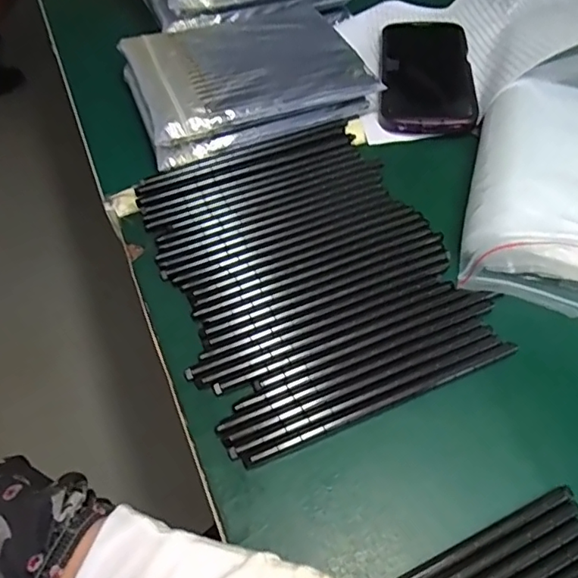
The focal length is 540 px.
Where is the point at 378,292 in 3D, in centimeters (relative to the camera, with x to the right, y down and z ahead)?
(5.9, 0.2, 35.5)

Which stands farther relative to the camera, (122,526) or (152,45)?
(152,45)

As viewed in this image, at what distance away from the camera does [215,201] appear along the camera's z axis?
1.350 feet

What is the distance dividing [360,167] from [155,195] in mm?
161

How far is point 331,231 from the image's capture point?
39.1 cm

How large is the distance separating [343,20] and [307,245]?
0.304m

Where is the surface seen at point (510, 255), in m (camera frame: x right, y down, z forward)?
(0.147, -0.022, 0.356)

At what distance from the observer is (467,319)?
339mm

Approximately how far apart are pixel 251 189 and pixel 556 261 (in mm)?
220

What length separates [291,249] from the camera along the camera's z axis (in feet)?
1.249

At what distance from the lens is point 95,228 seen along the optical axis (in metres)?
1.746

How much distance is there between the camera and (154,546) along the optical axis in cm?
24.0

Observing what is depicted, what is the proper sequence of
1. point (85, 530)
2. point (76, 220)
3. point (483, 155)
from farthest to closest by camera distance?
point (76, 220) → point (483, 155) → point (85, 530)

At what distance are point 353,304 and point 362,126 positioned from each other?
0.625ft

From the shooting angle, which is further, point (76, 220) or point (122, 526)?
point (76, 220)

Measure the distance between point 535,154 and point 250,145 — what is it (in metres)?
0.214

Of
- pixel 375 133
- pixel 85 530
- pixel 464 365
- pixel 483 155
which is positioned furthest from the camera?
pixel 375 133

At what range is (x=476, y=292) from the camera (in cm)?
35.3

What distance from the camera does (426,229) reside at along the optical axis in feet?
1.268

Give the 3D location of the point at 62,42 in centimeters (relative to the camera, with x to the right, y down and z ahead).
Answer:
(-31.4, -34.3, 77.1)

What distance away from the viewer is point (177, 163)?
436 millimetres

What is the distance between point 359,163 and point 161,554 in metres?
0.316

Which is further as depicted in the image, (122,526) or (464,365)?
(464,365)
